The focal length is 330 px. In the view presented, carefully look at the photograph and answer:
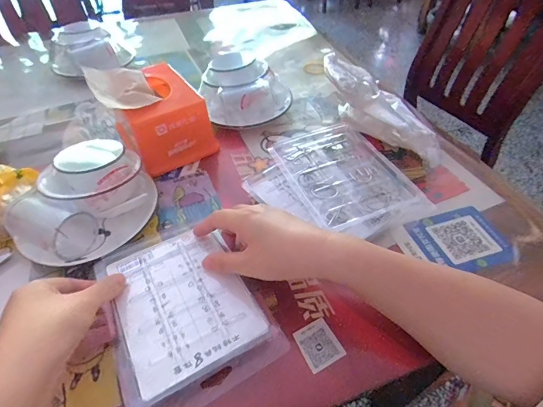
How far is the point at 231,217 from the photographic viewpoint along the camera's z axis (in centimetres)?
31.5

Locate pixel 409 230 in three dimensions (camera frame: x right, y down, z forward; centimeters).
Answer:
(16.3, 3.1, 39.1)

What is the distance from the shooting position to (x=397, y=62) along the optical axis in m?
2.358

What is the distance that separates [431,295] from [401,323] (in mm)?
37

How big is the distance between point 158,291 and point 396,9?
2753mm

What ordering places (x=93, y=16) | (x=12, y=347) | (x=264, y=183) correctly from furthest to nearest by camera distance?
(x=93, y=16) > (x=264, y=183) > (x=12, y=347)

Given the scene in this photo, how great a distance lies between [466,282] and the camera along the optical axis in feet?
0.919

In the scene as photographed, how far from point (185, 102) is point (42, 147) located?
0.264 metres

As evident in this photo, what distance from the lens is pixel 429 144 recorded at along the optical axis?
43.2 centimetres

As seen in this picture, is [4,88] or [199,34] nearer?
[4,88]

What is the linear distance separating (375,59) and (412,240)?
98.88 inches

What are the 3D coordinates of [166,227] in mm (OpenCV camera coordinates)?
(-128, 30, 405)

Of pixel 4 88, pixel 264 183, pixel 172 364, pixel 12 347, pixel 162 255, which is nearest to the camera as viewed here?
pixel 12 347

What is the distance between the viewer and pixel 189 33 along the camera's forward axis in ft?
2.543

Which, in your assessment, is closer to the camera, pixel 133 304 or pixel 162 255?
pixel 133 304

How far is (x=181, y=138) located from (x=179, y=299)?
0.767ft

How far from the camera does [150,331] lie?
0.955 feet

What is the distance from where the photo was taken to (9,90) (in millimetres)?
663

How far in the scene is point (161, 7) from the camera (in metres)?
1.775

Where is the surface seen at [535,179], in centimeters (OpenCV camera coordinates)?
(129.7, -11.9, 163.4)

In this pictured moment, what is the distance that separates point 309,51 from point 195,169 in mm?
438

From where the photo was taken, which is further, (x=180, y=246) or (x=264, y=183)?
(x=264, y=183)

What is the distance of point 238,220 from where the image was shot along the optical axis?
30.9 centimetres
